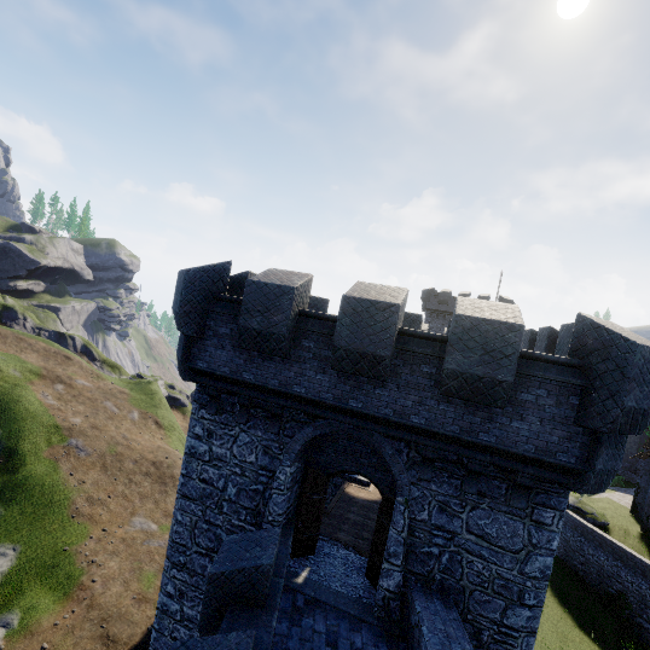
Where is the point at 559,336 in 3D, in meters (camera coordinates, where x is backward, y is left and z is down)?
(-11.35, -6.59, 0.37)

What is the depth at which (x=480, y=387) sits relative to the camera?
8333mm

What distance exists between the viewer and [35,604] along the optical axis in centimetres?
1809

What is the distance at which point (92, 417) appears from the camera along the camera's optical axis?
115ft

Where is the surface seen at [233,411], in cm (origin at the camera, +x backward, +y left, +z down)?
(-1086, 264, 251)

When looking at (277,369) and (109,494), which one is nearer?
(277,369)

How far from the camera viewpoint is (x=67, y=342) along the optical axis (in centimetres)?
5425

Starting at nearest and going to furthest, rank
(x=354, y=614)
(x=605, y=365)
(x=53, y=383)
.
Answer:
(x=605, y=365)
(x=354, y=614)
(x=53, y=383)

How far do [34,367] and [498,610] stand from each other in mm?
45992

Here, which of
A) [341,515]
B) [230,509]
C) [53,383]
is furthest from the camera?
[53,383]

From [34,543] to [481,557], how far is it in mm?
26168

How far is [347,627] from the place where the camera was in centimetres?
875

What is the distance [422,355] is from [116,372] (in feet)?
195

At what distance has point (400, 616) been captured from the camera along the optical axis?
9.37 meters

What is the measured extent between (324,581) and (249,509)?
273 cm

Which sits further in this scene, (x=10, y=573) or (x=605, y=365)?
(x=10, y=573)

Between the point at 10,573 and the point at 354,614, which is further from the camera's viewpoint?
the point at 10,573

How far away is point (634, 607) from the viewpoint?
25275 mm

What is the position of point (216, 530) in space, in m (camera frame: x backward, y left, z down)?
(-10.84, 3.16, 6.00)

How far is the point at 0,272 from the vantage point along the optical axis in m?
64.4

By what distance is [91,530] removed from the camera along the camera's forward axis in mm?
23969

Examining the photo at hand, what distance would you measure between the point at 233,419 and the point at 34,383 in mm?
37122

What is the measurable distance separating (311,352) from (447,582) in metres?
6.34
